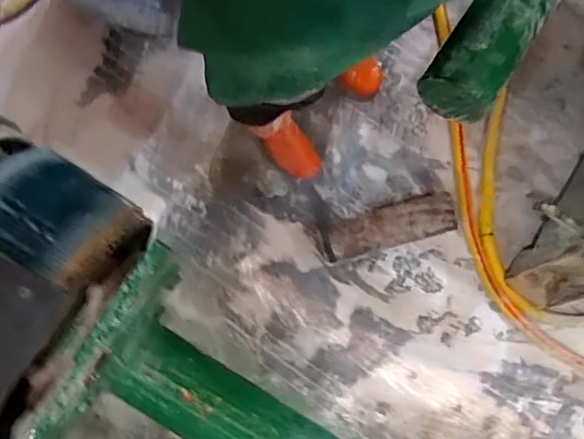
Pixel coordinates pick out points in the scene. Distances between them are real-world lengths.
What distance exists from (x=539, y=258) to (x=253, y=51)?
3.042ft

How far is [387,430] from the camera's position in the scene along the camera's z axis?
1277 millimetres

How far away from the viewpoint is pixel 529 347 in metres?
1.324

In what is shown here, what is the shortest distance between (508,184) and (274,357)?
66.2 cm

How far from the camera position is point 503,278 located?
1.306 metres

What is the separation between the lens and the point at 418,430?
4.205 ft

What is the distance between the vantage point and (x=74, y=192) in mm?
554

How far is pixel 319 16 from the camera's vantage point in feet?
1.623

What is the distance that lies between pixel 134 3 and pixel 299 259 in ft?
2.052

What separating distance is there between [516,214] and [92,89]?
1004mm

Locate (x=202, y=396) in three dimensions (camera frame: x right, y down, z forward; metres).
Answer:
(-0.092, 0.183, 0.591)

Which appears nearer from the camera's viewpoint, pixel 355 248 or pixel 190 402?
pixel 190 402

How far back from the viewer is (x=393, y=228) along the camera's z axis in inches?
48.81

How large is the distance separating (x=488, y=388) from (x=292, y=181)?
651mm

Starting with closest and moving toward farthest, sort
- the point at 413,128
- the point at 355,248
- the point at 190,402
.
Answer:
1. the point at 190,402
2. the point at 355,248
3. the point at 413,128

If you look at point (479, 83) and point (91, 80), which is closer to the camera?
point (479, 83)

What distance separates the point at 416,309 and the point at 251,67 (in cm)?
80.9

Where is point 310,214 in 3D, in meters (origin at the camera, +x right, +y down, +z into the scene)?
(0.042, -0.012, 1.303)

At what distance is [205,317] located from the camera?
124.8 cm

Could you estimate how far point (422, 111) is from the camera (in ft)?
4.396

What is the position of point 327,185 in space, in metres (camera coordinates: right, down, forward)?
(0.081, -0.077, 1.322)

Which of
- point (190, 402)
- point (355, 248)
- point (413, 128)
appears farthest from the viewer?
point (413, 128)

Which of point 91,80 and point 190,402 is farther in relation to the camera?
point 91,80
